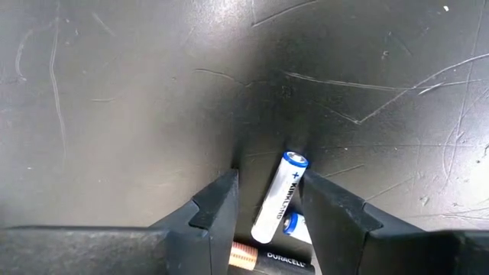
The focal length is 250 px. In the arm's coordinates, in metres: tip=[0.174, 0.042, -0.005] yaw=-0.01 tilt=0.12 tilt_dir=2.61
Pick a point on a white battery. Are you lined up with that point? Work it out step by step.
White battery: pixel (279, 196)
Spot straight below the gripper: (269, 183)
Gap right in the image ≈ 0.004 m
Gap up in the image ≈ -0.003 m
Image right, in the arm's axes = (cos(yaw), sin(yaw)) = (cos(-0.01), sin(-0.01)) = (1.000, -0.010)
Image up, in the arm's axes = (-sin(yaw), cos(yaw)) = (0.010, 1.000)
Move = gap right · image right + gap up · image up = 0.004 · (1.000, -0.010) + (-0.003) · (0.010, 1.000) = (0.004, -0.003) m
New position = tip + move = (0.174, 0.042) + (0.004, -0.003) = (0.178, 0.039) m
Distance to move = √(0.004² + (-0.003)²) = 0.005 m
Lined up (within 0.02 m)? 0.005 < 0.02, so yes
